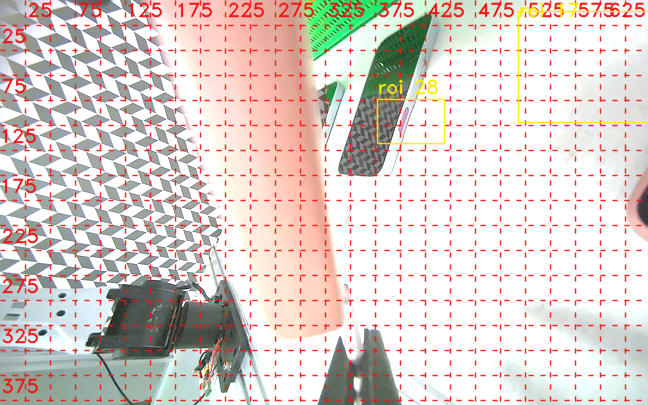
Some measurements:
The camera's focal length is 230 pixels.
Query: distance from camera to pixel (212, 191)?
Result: About 58.5 cm
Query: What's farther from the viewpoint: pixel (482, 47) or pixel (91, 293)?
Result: Pixel (91, 293)
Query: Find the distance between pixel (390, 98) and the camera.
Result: About 20.8 cm
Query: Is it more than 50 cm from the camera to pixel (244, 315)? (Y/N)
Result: N
